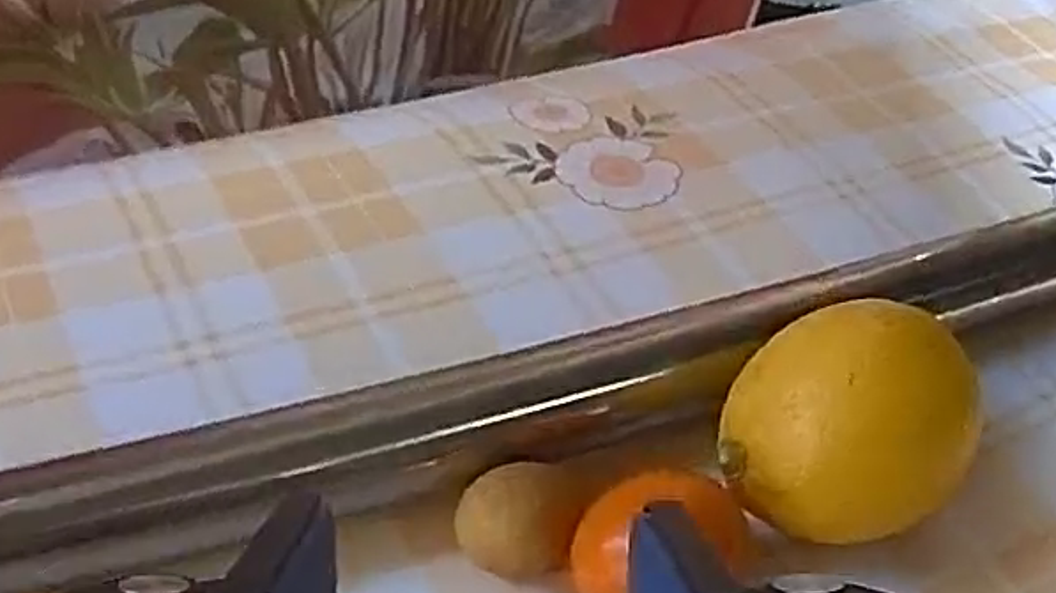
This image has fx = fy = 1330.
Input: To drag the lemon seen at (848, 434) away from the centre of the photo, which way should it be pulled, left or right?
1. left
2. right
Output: 2.
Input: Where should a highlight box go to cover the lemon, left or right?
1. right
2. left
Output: 1.
